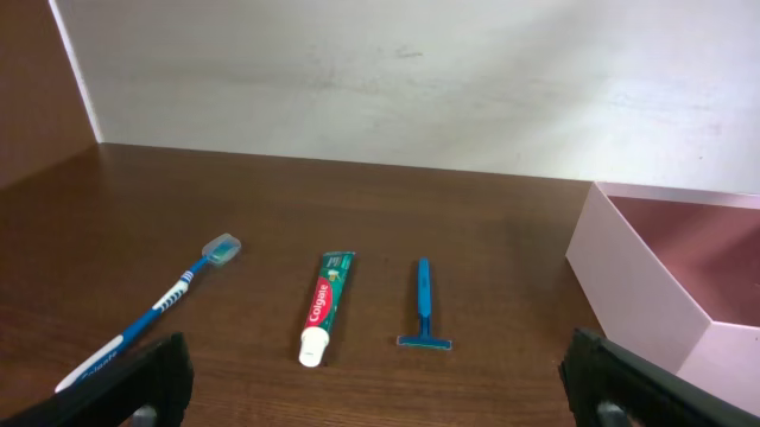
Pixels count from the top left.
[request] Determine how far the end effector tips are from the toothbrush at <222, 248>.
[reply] The fingertips are 33.6 cm from the toothbrush at <222, 248>.
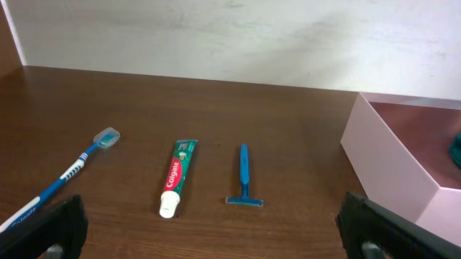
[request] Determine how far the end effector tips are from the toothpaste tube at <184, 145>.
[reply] The fingertips are 28.8 cm from the toothpaste tube at <184, 145>.
